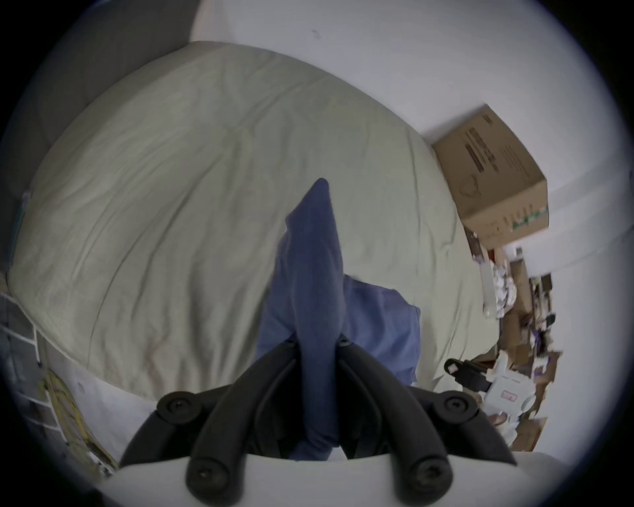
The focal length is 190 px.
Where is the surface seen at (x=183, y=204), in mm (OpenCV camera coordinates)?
(-193, -72, 221)

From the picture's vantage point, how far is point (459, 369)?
0.266m

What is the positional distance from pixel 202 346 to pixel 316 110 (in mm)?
605

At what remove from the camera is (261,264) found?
255 millimetres

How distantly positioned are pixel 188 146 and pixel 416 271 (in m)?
0.548

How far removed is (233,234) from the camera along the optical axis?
0.811 feet

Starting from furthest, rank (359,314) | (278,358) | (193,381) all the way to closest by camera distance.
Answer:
(359,314), (193,381), (278,358)

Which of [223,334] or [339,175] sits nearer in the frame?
[223,334]

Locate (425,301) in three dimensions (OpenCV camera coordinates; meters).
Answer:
(0.266, 0.117, 0.404)

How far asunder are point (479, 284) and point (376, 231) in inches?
28.86

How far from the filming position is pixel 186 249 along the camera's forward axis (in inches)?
8.28

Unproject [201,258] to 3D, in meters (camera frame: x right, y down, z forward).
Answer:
(-0.152, 0.005, 0.217)

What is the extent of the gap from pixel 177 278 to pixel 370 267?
1.039ft

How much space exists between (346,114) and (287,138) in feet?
1.051

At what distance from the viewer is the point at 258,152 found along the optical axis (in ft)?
0.999

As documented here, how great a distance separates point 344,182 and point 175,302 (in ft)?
1.228

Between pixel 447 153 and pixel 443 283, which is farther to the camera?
pixel 447 153

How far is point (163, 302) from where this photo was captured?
176 millimetres

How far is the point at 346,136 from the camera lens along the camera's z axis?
456 mm

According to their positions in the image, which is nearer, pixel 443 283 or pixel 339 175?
pixel 339 175

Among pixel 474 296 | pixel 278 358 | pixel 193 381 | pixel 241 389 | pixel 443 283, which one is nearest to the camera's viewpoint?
pixel 241 389

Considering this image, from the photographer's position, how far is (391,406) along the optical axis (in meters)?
0.044

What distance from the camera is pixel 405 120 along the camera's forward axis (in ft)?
2.723
